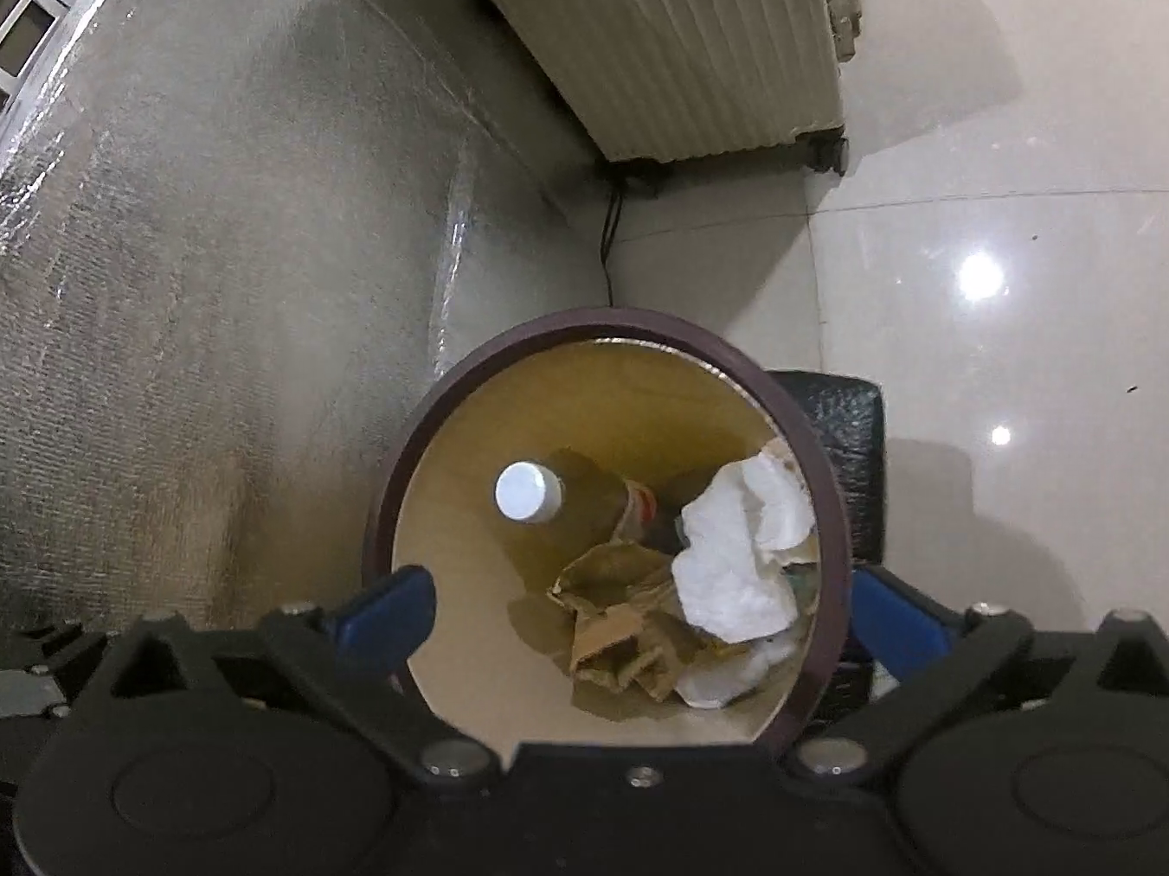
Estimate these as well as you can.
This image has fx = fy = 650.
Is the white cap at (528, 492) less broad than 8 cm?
Yep.
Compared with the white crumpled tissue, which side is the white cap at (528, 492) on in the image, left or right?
left
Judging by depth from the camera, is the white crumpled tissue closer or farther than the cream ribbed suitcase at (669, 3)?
closer
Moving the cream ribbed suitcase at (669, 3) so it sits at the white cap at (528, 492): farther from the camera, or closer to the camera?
closer
